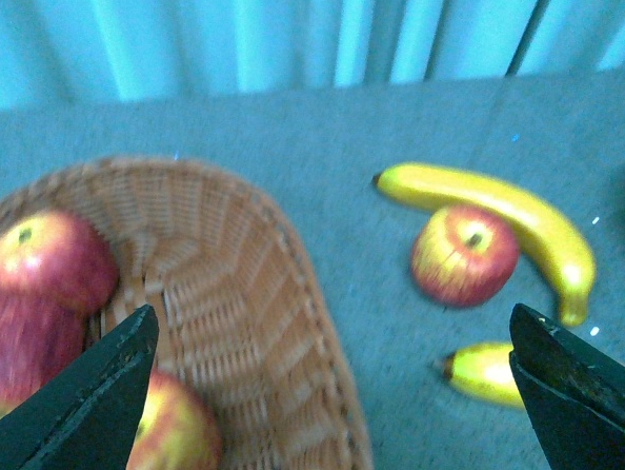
1. From the viewpoint of someone looking back toward the camera, is the banana at (551,240) right of the glossy red-and-yellow apple at (177,433)?
no
2. If the image were flipped left-to-right, on which side of the glossy red-and-yellow apple at (177,433) would the banana at (551,240) be, right or left?
left
3. If the glossy red-and-yellow apple at (177,433) and the banana at (551,240) were towed in a line straight toward the camera, would the glossy red-and-yellow apple at (177,433) be in front?
yes
4. Which side edge of the frame is the apple basket at (207,251) farthest from: left or right?
right
5. Which of the glossy red-and-yellow apple at (177,433) or the banana at (551,240) leaves more empty space between itself and the bottom of the image?
the banana
6. Suppose the image were accidentally flipped top-to-bottom. On which side of centre would the apple basket at (207,251) then be, left or right?
left
